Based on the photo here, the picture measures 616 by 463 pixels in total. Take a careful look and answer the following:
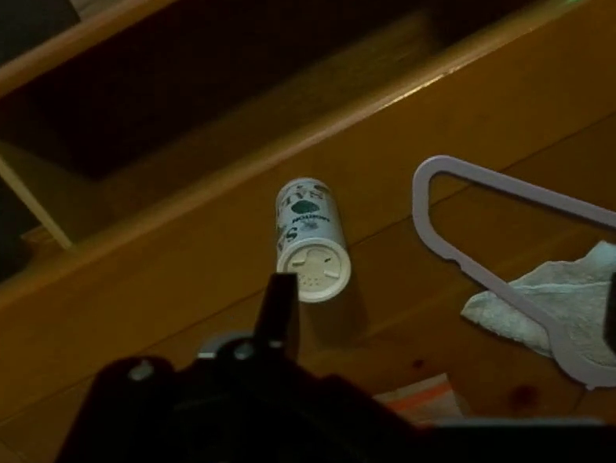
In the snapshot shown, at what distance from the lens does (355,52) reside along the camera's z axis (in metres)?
0.599

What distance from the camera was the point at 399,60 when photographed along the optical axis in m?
0.603

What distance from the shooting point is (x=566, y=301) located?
0.430m

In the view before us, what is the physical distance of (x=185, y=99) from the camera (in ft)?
2.032

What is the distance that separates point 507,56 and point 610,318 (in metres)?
0.248

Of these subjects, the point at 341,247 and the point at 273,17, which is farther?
the point at 273,17

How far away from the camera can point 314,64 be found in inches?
23.79

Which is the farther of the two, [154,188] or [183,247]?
[154,188]

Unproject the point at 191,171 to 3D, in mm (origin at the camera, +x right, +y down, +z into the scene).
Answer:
(-129, -67, 654)

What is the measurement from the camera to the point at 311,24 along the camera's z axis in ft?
1.926

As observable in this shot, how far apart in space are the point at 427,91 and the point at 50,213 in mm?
370

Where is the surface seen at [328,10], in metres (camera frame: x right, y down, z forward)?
(0.021, -0.225, 0.581)

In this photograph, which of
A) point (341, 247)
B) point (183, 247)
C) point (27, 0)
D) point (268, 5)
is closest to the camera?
point (341, 247)

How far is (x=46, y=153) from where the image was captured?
588mm

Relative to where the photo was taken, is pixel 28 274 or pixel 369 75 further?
pixel 369 75

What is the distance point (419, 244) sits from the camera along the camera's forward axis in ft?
1.361

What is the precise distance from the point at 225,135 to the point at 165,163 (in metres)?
0.074

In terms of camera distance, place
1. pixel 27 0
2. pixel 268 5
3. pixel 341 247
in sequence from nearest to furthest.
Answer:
1. pixel 341 247
2. pixel 268 5
3. pixel 27 0

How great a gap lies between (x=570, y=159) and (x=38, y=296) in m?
0.385

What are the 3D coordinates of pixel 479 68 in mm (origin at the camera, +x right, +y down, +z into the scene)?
(110, -105, 362)

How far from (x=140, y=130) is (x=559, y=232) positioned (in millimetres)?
439

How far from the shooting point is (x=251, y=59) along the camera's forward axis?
0.602m

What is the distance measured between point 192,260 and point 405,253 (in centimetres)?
15.2
